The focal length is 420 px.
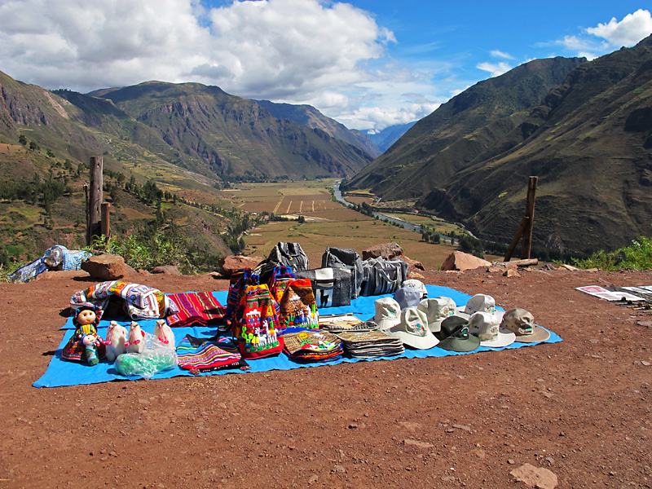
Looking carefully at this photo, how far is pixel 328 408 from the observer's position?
4234 millimetres

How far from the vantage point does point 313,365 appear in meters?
5.18

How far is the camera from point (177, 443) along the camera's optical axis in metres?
3.57

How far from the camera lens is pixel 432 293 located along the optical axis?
8.57 metres

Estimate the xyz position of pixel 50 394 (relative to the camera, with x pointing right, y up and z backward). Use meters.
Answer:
(-2.79, -1.52, -4.25)

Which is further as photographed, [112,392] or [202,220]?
[202,220]

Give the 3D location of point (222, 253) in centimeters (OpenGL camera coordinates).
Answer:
(-988, -81, -3991)

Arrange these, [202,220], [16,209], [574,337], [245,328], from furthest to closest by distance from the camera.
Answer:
1. [202,220]
2. [16,209]
3. [574,337]
4. [245,328]

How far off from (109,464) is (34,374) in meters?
2.07

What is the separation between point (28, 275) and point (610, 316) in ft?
38.4

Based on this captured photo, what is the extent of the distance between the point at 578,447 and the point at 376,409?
1806mm

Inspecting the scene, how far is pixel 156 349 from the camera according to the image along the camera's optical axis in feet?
15.8

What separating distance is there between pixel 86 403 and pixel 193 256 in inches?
434

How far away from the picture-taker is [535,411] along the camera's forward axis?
4266 millimetres

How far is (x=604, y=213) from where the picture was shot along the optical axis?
45.7 metres

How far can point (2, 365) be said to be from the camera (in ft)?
15.7

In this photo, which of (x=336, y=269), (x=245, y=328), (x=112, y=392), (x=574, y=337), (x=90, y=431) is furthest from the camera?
(x=336, y=269)

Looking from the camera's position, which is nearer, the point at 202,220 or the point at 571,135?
the point at 202,220

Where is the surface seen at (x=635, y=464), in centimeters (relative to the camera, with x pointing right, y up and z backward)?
(258, -183, -351)

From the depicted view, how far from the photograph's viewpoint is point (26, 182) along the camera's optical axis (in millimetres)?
34625

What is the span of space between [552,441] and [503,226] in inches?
2198

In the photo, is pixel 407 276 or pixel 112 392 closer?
pixel 112 392

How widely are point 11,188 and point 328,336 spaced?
37218 millimetres
